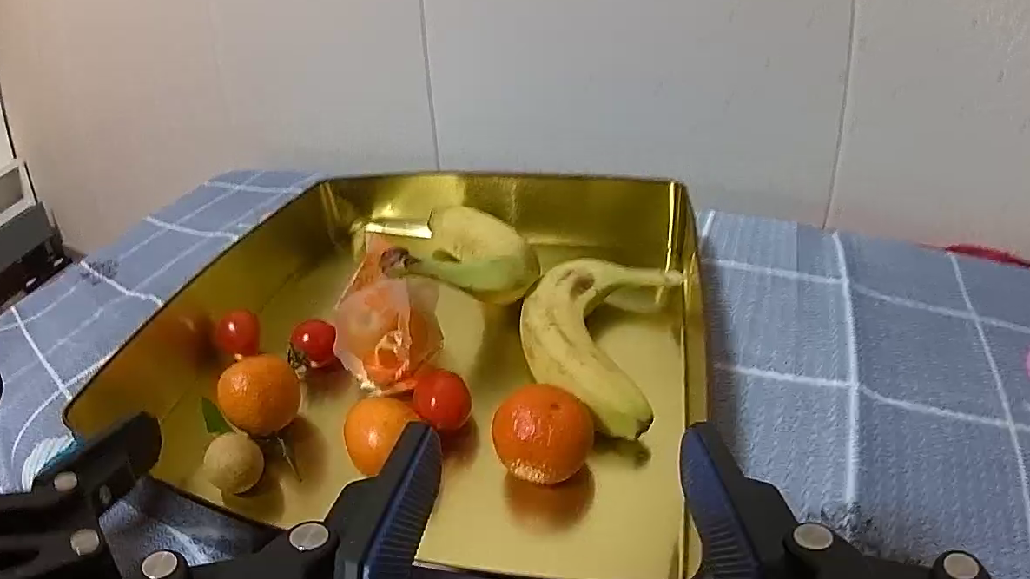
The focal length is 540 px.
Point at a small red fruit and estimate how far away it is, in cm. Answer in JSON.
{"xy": [312, 338], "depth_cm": 26.2}
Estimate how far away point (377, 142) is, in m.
0.57
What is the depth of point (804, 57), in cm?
36.5
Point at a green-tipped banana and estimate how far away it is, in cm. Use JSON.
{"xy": [558, 346], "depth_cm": 23.7}
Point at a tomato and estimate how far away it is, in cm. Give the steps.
Position in the image: (442, 401)
Edges: (417, 375), (465, 422)
Span in the image = sqrt((465 - 417)^2 + (422 - 375)^2) = 67 px
Real span: about 3.0 cm
Depth = focal length * real span / span in the image = 540 * 3.0 / 67 = 24.2 cm
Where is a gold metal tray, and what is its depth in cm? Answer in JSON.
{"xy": [611, 530], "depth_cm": 18.8}
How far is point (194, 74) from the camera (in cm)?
62.9
